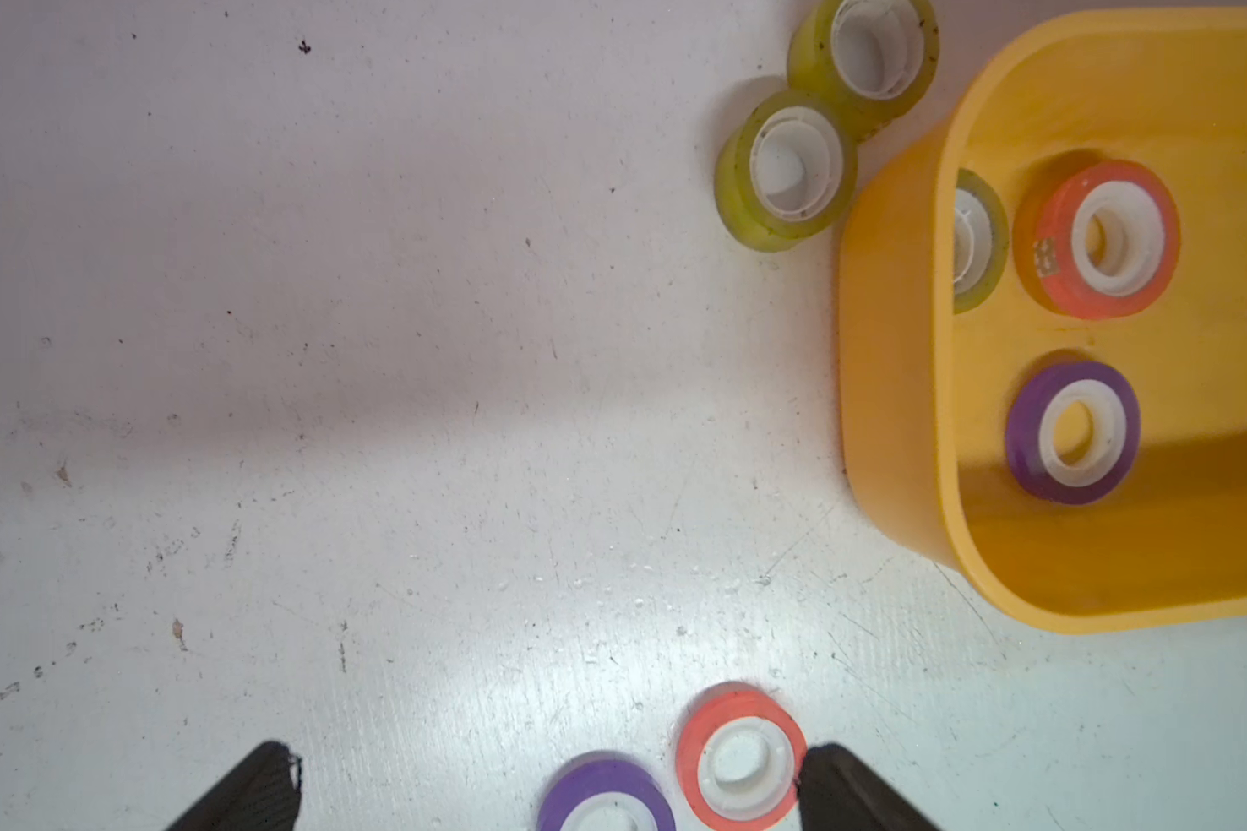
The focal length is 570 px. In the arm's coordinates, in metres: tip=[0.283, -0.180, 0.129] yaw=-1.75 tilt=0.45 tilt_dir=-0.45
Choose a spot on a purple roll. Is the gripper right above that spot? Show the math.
Purple roll: pixel (1091, 385)
Going straight down, the gripper lands at: (502, 590)
Error right in the image: about 0.232 m
Error up in the image: about 0.071 m
Image right, in the arm's axes = (cos(yaw), sin(yaw)) = (cos(-1.75), sin(-1.75)) = (-0.178, -0.984)
Image up, in the arm's axes = (-sin(yaw), cos(yaw)) = (0.984, -0.178)
Move = error right * image right + error up * image up = 0.232 * (-0.178, -0.984) + 0.071 * (0.984, -0.178) = (0.029, -0.241) m
New position = tip + move = (0.283, -0.180) + (0.029, -0.241) = (0.312, -0.421) m
Distance to move = sqrt(0.029^2 + (-0.241)^2) = 0.243 m
Lined up (within 0.02 m)? 0.243 >= 0.02, so no
